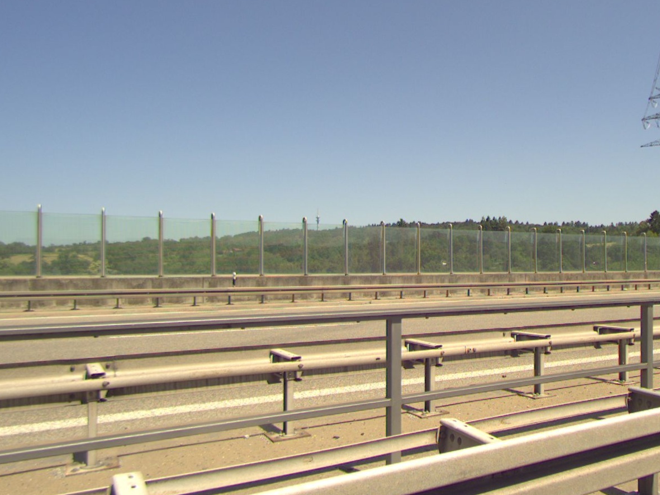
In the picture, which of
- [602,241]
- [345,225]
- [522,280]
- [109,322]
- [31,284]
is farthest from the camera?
[602,241]

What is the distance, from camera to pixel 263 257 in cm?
2424

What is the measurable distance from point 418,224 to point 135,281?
13.2 metres

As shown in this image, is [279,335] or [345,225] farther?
[345,225]

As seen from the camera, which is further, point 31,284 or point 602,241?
point 602,241

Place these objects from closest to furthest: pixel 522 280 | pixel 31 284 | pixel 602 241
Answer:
pixel 31 284, pixel 522 280, pixel 602 241

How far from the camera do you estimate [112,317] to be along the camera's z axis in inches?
671

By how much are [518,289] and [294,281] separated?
12.6 m

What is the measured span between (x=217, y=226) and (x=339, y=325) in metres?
11.4

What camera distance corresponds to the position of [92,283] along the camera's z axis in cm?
2168

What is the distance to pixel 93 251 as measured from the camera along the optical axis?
21855 millimetres

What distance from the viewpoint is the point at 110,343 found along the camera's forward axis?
35.4ft

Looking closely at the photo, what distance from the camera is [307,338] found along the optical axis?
11261 millimetres

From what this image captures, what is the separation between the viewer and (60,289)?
796 inches

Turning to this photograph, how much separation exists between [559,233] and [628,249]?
664cm

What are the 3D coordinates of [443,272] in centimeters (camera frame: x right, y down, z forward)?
(589, 127, 2794)

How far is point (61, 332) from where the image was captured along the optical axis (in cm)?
1288

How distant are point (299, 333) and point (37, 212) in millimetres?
13750

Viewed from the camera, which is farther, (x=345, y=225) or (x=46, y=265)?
(x=345, y=225)

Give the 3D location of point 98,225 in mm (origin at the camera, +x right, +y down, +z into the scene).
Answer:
(-8541, -799, 21942)

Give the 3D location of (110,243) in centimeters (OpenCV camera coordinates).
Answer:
(-814, -13, 2209)

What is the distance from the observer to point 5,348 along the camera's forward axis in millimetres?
10361

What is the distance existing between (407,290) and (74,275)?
46.6 feet
